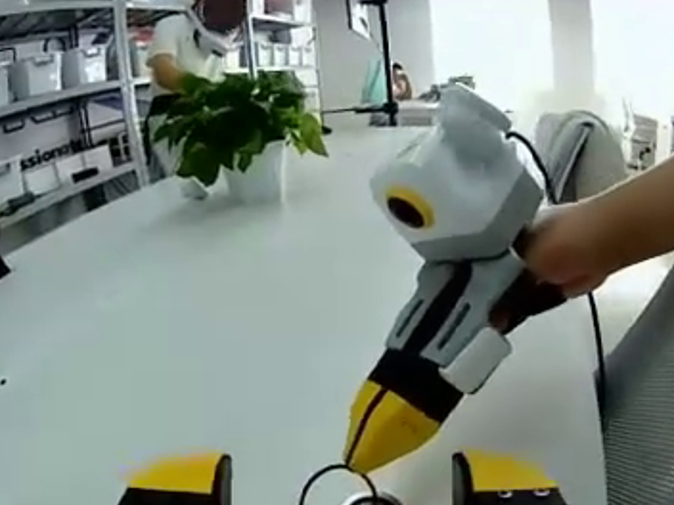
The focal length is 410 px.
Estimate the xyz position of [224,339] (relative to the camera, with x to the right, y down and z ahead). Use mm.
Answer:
(-117, 89, 402)

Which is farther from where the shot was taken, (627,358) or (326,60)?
(326,60)

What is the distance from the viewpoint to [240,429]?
0.287 metres

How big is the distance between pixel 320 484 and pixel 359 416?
0.079m

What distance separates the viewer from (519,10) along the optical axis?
4441 mm

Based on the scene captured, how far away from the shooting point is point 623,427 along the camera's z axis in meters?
0.224

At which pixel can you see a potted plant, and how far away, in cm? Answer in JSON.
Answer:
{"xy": [240, 123], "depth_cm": 75.9}

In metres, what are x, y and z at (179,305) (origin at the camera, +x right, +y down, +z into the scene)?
(-0.199, 0.064, 0.480)

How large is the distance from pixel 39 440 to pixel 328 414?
27.3 cm

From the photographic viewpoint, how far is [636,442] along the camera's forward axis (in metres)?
0.204

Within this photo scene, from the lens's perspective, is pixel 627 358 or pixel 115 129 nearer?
pixel 627 358

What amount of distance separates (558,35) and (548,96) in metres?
0.935

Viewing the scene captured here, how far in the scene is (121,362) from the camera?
1.228 ft

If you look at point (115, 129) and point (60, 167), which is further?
point (115, 129)

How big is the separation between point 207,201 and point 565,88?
5499 mm

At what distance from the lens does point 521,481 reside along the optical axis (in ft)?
0.261

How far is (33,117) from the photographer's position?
2037 mm

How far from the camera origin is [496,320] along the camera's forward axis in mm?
177
